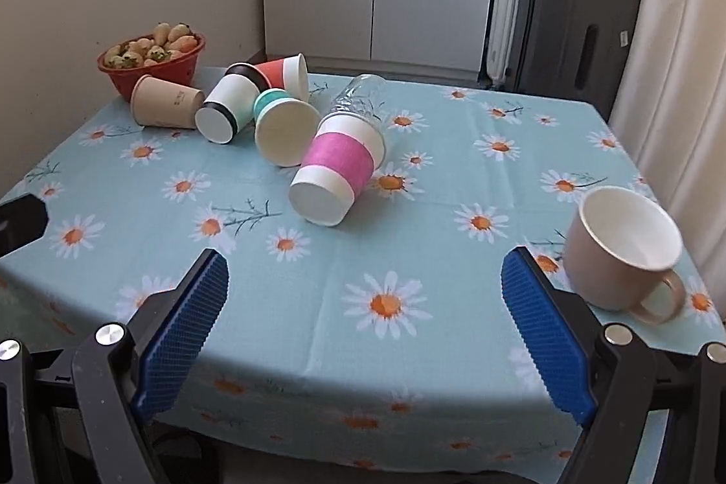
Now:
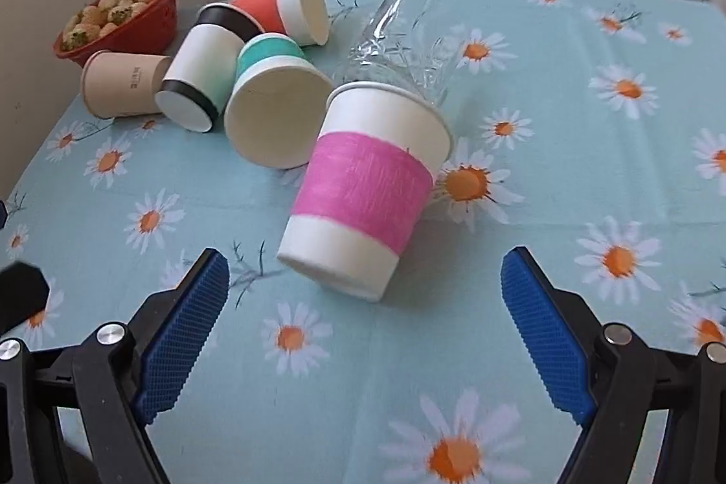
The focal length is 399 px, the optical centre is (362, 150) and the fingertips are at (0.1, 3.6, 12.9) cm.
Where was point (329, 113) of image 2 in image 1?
[322, 127]
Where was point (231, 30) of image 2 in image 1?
[252, 81]
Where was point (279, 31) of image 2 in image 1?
[283, 89]
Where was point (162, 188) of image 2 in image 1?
[192, 170]
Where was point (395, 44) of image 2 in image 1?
[359, 100]
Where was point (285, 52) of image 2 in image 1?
[292, 98]
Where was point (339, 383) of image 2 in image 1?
[315, 266]
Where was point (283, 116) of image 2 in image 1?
[288, 134]
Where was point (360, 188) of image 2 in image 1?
[341, 156]
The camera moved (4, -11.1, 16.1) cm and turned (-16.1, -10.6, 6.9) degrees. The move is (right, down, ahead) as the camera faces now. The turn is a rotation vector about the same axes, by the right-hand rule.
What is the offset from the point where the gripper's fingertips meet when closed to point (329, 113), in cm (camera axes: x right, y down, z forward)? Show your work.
Match in image 1: (322, 127)
Lens distortion: small
Corrected for the turn = (322, 127) rotated by (16.1, 10.6, -6.9) degrees = (386, 10)
Parallax in y = 10 - 113 = -103 px
Pixels from centre = 10 - 150 = -140 px
Depth = (focal length · move down - pixels from centre · move ahead) / parallax = (399 · (-11.1) - (-140) · 16.1) / (-103) = (-4428.9 - (-2254)) / (-103) = -2174.9 / (-103) = 21.1 cm
Right of the camera = (x - centre x) · depth / focal length = (329 - 362) · 21.1 / 399 = -1.7 cm
Down from the camera = (y - centre y) · depth / focal length = (113 - 150) · 21.1 / 399 = -2.0 cm
Offset = (right, down, depth) - fingertips = (-1.7, -2.0, 21.1) - (0.1, 3.6, 12.9) = (-1.8, -5.6, 8.2) cm
If I closed now, would that point be between the fingertips? no
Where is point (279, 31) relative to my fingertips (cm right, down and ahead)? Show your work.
Match in image 1: (283, 89)
Lens distortion: small
Corrected for the turn = (283, 89) rotated by (16.1, 10.6, -6.9) degrees = (340, -25)
Parallax in x = 340 - 279 = 61 px
Pixels from centre = 340 - 362 = -22 px
Depth = (focal length · move right - pixels from centre · move ahead) / parallax = (399 · 4 - (-22) · 16.1) / 61 = (1596 - (-354.2)) / 61 = 1950.2 / 61 = 32.0 cm
Right of the camera ≈ -6.9 cm
Down from the camera ≈ -10.0 cm
Offset = (right, down, depth) - fingertips = (-6.9, -10.0, 32.0) - (0.1, 3.6, 12.9) = (-7.0, -13.6, 19.1) cm
If I closed now, would that point be between the fingertips? no
